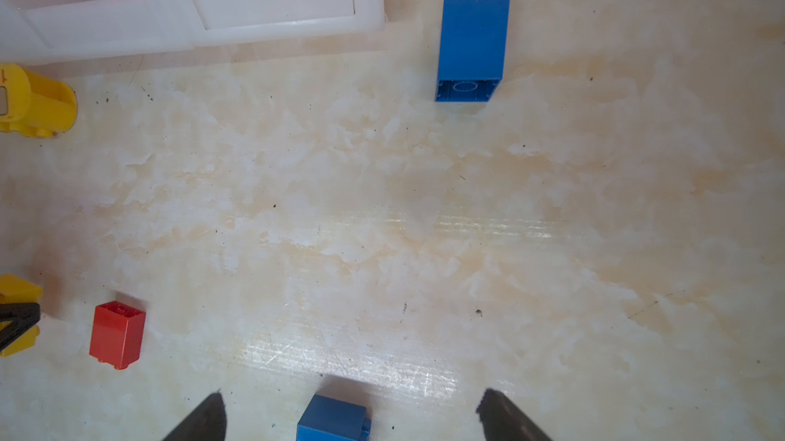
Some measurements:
(1) After turning the image 90 degrees clockwise, is the blue lego at pixel (474,16) below or above the binned yellow brick at pixel (5,288)?
A: below B: above
Solution: A
(2) If an editor dragged the two together until they overlapped, respecting occlusion by depth, which of the blue lego at pixel (474,16) or the binned yellow brick at pixel (5,288) would stay fully visible?
A: the blue lego B: the binned yellow brick
Solution: A
(3) On a centred gripper, which side is a bumper pad against the binned yellow brick at pixel (5,288) least needed, right or left?
A: right B: left
Solution: A
